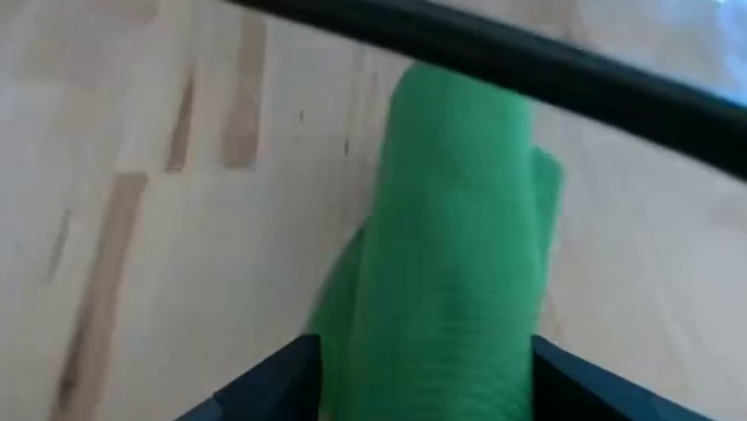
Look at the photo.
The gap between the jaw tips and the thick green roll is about 2.3 cm.
